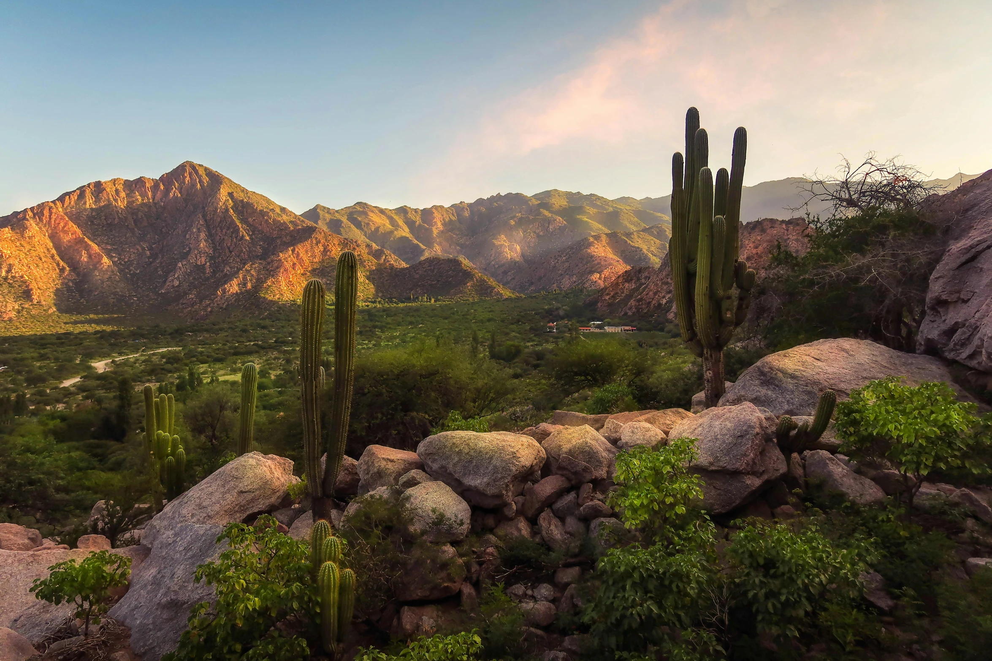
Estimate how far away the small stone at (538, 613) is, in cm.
489.5
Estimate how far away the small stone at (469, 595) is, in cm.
527.0
